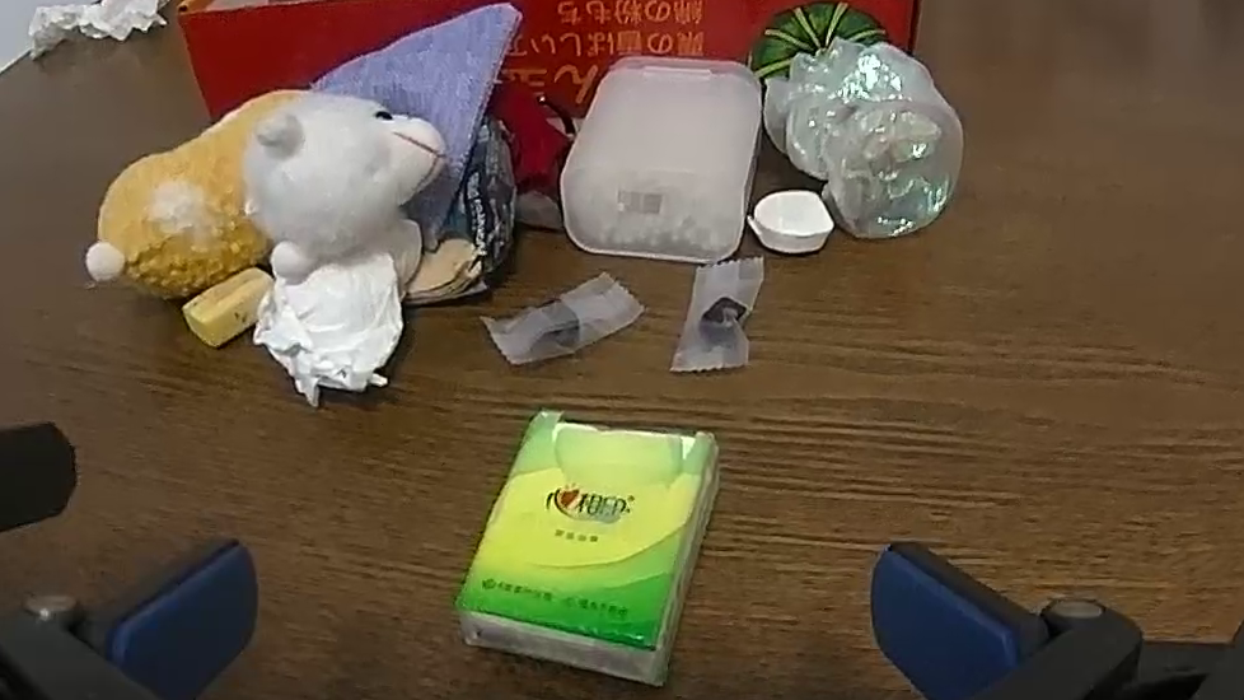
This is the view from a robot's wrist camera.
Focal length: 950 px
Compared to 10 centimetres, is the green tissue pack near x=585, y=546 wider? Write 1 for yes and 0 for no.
0
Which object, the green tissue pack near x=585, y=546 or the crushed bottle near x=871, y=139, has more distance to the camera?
The crushed bottle, I'd say.
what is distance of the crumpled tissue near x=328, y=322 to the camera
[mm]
Its depth is about 292 millimetres.
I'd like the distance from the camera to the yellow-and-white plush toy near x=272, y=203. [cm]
Close to 28.0 centimetres.
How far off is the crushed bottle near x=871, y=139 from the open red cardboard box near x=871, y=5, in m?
Roughly 0.073 metres in a straight line.
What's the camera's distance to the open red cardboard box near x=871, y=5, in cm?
Approximately 35.3 centimetres.
